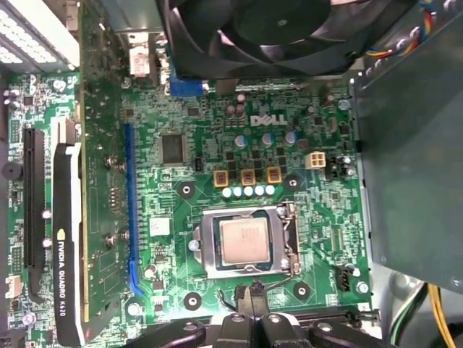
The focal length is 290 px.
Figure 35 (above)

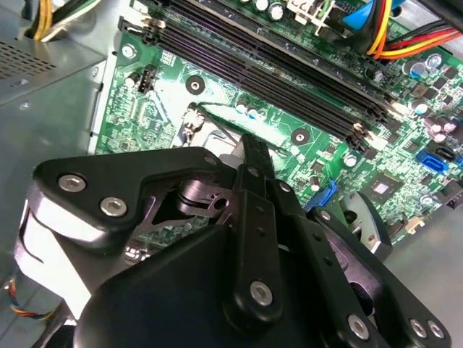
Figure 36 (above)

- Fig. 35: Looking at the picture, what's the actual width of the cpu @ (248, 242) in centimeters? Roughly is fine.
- ~3 cm
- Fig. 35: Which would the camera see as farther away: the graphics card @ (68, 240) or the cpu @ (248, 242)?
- The cpu
